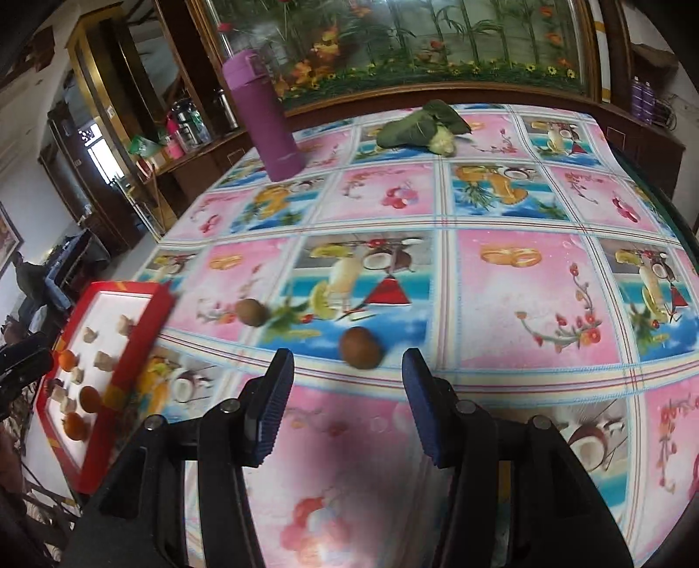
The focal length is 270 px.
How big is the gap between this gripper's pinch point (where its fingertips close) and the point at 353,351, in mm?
22

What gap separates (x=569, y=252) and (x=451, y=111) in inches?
9.76

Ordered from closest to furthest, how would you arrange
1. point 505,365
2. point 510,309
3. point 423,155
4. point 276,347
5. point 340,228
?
point 505,365, point 510,309, point 276,347, point 340,228, point 423,155

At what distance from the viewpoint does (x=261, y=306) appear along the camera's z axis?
20.7 centimetres

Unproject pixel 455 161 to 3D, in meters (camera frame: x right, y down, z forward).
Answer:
(0.143, -0.166, 0.305)

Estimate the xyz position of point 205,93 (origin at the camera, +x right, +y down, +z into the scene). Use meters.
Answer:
(-0.819, -1.133, 1.095)

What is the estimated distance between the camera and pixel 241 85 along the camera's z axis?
0.278 metres

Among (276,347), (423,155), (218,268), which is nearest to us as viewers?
(276,347)

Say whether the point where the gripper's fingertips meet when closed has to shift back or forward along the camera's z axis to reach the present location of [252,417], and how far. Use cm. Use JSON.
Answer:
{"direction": "back", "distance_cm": 5.7}

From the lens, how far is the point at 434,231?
0.737 feet

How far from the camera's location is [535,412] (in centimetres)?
11.0

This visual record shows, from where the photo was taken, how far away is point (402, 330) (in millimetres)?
172

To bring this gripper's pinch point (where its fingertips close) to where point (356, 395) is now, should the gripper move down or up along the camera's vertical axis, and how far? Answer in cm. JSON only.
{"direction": "down", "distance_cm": 2.7}

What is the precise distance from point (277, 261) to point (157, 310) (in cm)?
14.8

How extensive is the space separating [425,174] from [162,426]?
337mm

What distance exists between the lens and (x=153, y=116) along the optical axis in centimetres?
137.4

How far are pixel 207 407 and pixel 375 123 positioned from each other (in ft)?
1.612

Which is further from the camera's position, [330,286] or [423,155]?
[423,155]

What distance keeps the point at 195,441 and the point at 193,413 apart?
136mm

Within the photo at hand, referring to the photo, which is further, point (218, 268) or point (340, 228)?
point (218, 268)

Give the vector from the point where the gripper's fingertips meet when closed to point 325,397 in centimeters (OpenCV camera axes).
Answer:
(-1.4, 3.1, 2.6)

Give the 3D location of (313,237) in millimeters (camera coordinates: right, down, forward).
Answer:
(-34, -51, 268)

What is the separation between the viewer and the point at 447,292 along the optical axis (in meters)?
0.181

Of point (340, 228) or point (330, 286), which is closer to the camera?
point (330, 286)

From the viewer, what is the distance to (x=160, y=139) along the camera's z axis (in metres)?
1.428

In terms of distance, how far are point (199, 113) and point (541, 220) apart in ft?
6.006

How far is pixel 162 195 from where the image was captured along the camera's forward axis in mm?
1625
